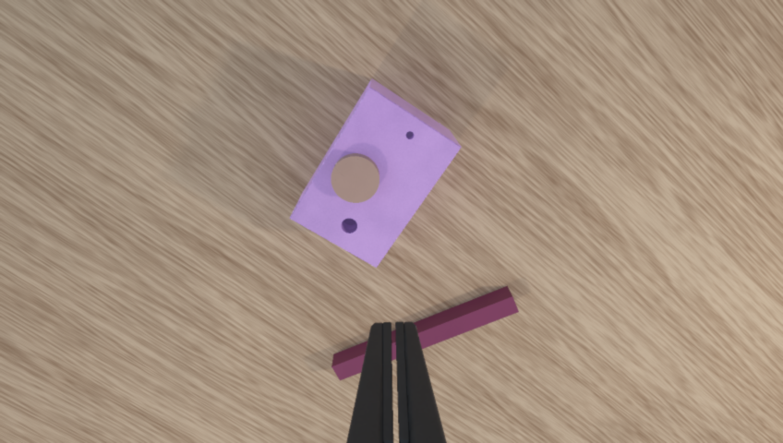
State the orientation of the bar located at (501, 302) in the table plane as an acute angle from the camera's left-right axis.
Roughly 24 degrees
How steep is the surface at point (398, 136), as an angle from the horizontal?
Roughly 0 degrees
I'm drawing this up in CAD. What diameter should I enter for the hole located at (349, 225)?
Roughly 10 mm
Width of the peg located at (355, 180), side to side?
Roughly 28 mm
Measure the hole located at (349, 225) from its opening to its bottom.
Roughly 14 mm
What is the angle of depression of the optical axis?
Roughly 69 degrees
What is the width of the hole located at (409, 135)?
Roughly 5 mm
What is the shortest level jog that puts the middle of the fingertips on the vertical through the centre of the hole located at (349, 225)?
Roughly 43 mm
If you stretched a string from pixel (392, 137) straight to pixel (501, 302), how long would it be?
Roughly 159 mm
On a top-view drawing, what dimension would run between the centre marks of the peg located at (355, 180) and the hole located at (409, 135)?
Roughly 40 mm
